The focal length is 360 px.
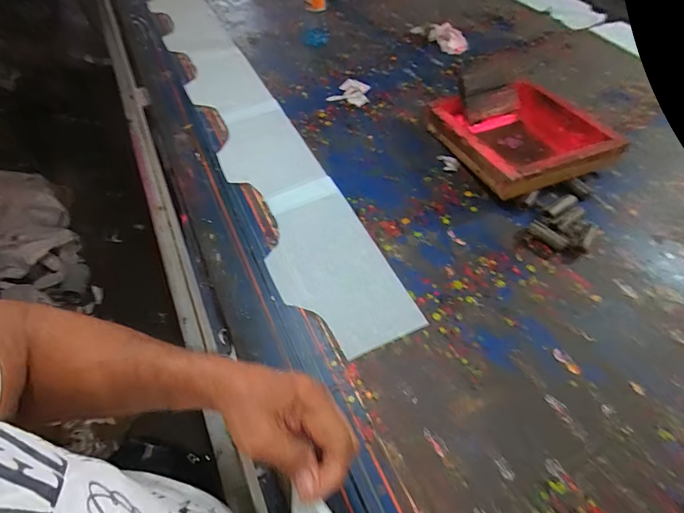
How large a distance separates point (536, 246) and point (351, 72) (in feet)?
2.072

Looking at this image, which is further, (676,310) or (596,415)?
(676,310)

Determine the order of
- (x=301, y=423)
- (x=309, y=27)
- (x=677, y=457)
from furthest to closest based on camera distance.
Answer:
(x=309, y=27), (x=677, y=457), (x=301, y=423)

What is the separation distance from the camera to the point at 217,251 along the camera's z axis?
22.89 inches

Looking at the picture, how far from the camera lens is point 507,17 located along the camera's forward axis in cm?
106.4

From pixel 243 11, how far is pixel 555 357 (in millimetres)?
1318

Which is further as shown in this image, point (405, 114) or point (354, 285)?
point (405, 114)

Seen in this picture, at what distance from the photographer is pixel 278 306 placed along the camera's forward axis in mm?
525

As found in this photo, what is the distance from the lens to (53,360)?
0.311 meters

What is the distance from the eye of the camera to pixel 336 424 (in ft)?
0.904

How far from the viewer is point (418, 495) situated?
38.7 cm

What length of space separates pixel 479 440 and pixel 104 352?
1.325ft

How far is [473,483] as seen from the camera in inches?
15.38

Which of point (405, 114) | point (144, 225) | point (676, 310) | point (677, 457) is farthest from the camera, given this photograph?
point (144, 225)

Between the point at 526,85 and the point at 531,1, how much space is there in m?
0.583

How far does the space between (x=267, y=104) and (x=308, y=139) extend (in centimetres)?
15.1

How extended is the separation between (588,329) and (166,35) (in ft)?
4.336

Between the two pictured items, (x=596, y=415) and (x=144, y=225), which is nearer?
(x=596, y=415)

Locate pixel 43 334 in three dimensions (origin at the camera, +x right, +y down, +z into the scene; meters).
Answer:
(-0.265, 0.069, 0.317)

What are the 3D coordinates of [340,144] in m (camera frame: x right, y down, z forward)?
(-0.004, -0.227, 0.727)

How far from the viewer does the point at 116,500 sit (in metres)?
0.214

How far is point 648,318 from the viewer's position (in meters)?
0.490

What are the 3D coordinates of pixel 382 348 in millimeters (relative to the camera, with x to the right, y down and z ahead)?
(54, 123, 476)
